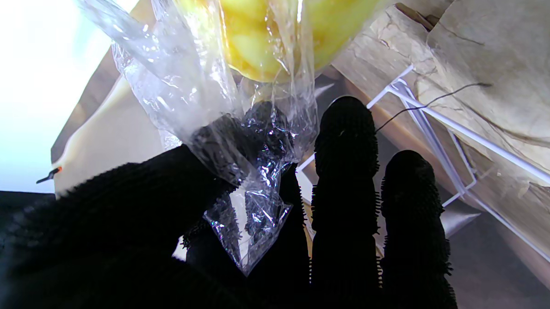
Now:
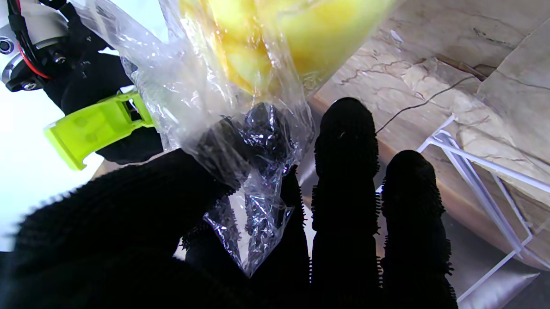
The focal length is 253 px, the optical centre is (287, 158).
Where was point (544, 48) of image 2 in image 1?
[473, 3]
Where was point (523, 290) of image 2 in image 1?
[464, 227]
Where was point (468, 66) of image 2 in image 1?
[420, 16]
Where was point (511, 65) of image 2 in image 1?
[450, 18]
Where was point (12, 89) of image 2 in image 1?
out of view
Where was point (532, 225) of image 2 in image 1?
[476, 171]
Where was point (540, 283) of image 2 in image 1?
[479, 222]
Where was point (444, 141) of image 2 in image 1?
[401, 90]
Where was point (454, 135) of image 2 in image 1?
[411, 85]
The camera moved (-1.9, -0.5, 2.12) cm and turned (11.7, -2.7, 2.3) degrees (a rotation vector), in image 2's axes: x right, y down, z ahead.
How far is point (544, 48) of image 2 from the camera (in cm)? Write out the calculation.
In image 1: (473, 3)
Lens distortion: too large to triangulate
Depth by eye ~ 10.7 cm
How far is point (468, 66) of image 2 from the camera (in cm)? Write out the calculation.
In image 1: (420, 16)
Lens distortion: small
Corrected for the turn = (420, 16) rotated by (-11.7, 2.7, -2.3) degrees = (418, 70)
Disparity in x = 418 - 468 = -50 px
Pixels from centre = 418 - 287 = 131 px
Depth = (focal length * move right - pixels from centre * move ahead) / disparity = (253 * (-1.9) - 131 * 2.12) / (-50) = (-480.7 - 277.72) / (-50) = -758.42 / (-50) = 15.2 cm
